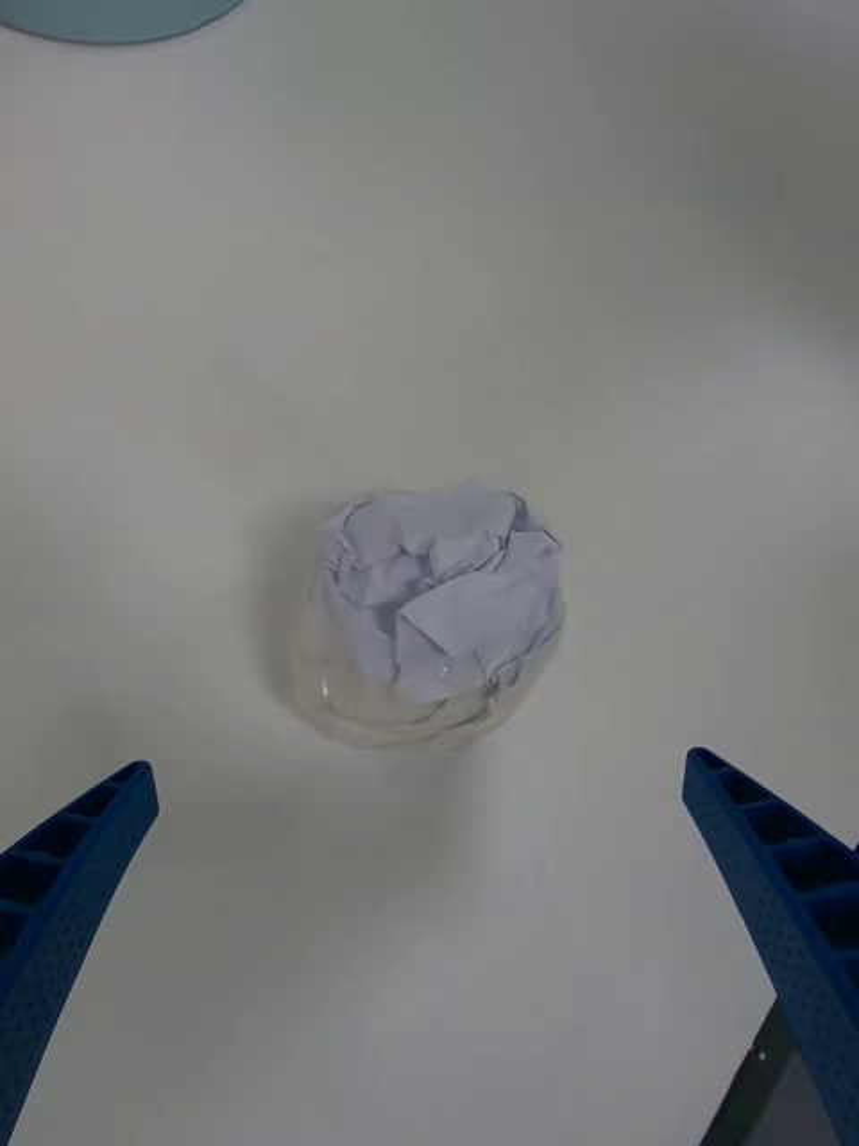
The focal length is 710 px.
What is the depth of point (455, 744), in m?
0.208
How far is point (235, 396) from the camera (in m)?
0.237
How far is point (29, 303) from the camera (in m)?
0.231
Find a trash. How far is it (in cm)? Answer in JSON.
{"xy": [428, 615], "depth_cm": 15.4}
